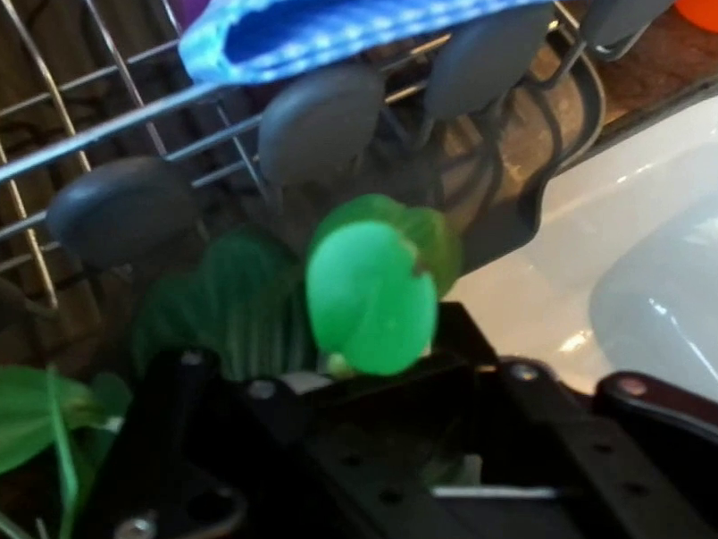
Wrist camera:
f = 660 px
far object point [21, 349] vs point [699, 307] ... Point [699, 307].
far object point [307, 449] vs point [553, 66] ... Point [553, 66].
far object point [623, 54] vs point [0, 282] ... Point [623, 54].
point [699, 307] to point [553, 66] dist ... 27 cm.
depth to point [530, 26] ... 20 cm.
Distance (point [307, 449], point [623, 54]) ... 31 cm.
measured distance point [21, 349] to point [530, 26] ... 23 cm.
